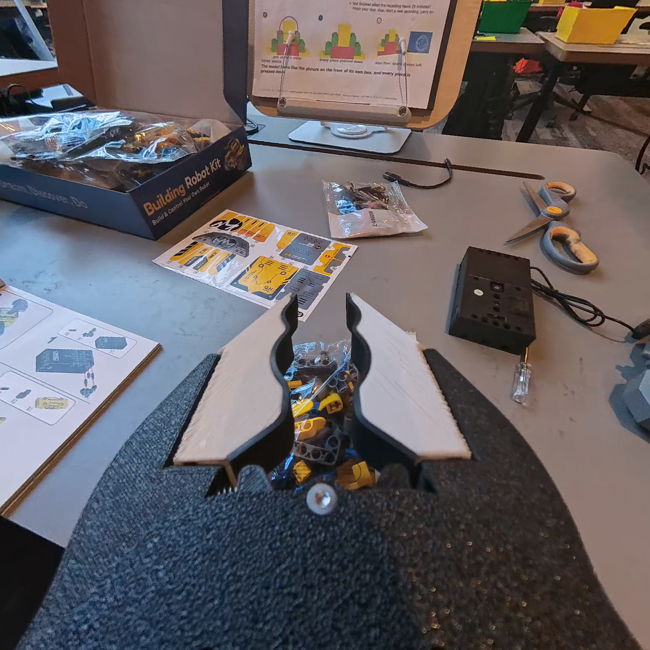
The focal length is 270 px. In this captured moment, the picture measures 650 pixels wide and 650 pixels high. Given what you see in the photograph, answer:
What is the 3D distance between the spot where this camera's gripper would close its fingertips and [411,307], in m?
0.13

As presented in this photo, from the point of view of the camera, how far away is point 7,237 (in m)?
0.33

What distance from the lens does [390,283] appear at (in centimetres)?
27.8

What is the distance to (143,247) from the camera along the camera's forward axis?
1.034 feet

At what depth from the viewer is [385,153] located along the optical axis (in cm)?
50.2

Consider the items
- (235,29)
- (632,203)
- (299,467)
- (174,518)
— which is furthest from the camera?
(632,203)

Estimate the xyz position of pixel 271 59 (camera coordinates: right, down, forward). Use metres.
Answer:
(-0.085, -0.421, 0.433)

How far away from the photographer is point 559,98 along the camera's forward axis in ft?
9.65

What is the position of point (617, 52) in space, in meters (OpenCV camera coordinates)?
(1.138, -1.059, 1.060)

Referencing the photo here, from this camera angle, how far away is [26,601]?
0.20m

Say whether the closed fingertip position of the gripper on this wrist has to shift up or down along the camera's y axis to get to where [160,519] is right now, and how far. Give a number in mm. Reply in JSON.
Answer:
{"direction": "down", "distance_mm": 51}

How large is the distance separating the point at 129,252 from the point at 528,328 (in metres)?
0.40

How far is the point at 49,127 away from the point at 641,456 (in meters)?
0.61

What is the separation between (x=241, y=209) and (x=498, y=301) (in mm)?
327

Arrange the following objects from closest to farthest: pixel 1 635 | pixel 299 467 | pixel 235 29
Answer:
1. pixel 299 467
2. pixel 1 635
3. pixel 235 29

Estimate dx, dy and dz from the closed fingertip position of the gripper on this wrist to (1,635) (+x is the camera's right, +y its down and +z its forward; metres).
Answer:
(-0.216, 0.222, 0.030)

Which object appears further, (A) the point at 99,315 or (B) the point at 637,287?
(B) the point at 637,287

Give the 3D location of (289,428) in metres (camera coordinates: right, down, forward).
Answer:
(-0.010, 0.029, 0.076)

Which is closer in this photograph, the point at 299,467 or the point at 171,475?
the point at 171,475

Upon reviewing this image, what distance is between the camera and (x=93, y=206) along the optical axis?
318mm

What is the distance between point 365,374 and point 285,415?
0.04 metres

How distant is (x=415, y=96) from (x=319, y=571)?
21.57 inches

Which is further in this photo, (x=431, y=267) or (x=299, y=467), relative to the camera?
(x=431, y=267)

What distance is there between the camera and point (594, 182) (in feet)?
1.41

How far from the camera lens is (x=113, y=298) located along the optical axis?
262 millimetres

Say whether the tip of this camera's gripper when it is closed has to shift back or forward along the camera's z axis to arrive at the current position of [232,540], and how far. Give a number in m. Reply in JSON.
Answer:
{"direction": "back", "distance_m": 0.107}

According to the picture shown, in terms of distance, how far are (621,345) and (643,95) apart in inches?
69.14
